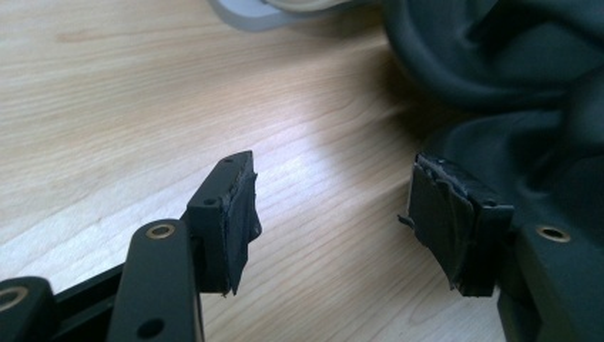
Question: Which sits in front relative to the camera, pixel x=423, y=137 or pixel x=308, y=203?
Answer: Closer: pixel x=308, y=203

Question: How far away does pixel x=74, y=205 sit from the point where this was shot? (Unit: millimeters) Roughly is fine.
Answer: Estimated at 139 millimetres.

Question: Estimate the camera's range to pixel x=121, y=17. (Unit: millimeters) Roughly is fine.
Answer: Depth: 184 millimetres.

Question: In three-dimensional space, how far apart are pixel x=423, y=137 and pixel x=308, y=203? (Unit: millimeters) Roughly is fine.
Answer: They're about 100 millimetres apart.

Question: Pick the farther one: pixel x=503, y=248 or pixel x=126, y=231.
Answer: It's pixel x=126, y=231.

